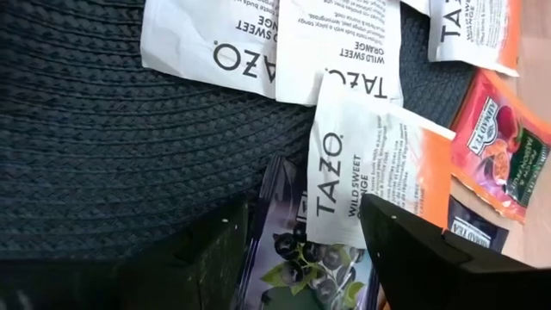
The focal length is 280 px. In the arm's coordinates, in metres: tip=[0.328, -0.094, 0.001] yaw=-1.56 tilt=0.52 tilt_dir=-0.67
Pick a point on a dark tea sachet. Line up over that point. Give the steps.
Dark tea sachet: at (314, 267)
Where the gripper would land: (303, 205)
Error right in the picture ≈ 0.006 m
Error up in the picture ≈ -0.025 m
Picture right, in the arm's axes = (cos(yaw), sin(yaw)) = (cos(-1.56), sin(-1.56)) = (0.011, -1.000)
Picture up, in the arm's axes = (-sin(yaw), cos(yaw)) = (1.000, 0.011)
Move = error right × picture right + error up × picture up = 0.006 × (0.011, -1.000) + (-0.025) × (1.000, 0.011) = (-0.025, -0.006) m
Goal = tip + move = (0.328, -0.094) + (-0.025, -0.006) = (0.303, -0.100) m
Distance to move = √((-0.025)² + (-0.006)²) = 0.026 m
Already lined up (within 0.02 m)? 0.026 ≥ 0.02, so no
